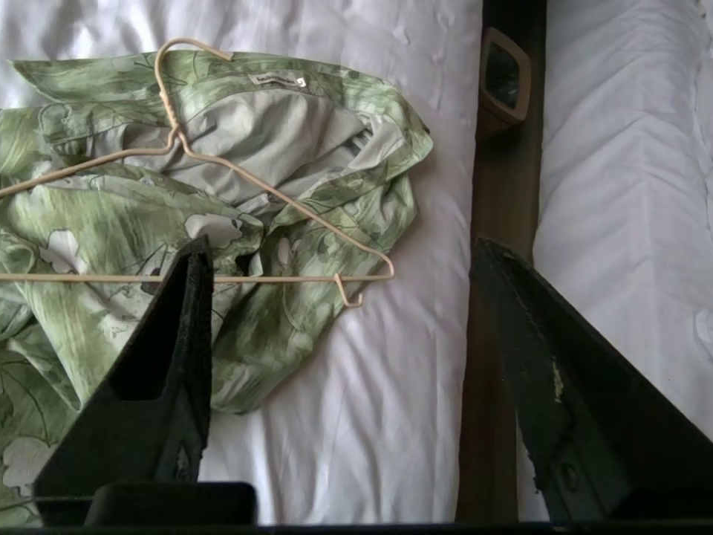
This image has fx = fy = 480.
If you measured from the camera, would the shirt at pixel 82,216 or point 317,44 be closer?
Answer: The shirt at pixel 82,216
Give me the depth of point 413,75. No need to be exact. Spell it out.
Answer: Fifty-seven centimetres
What distance separates point 381,342 from the camera? No need to be exact. Spell it out.
Answer: Forty-six centimetres
How distant is point 381,342 from the shirt at pixel 82,216? No need to be exact. Spell it out.
Answer: Twenty-eight centimetres
How far is point 300,39 from me, looking through this camera? No need to be exact. Spell it out.
Answer: Forty-nine centimetres
Depth to point 508,481, please. No need to be exact. Spell it out.
Answer: One hundred five centimetres
does point 59,242 sit closer to the lens than point 346,485 does
Return a boolean.
Answer: True
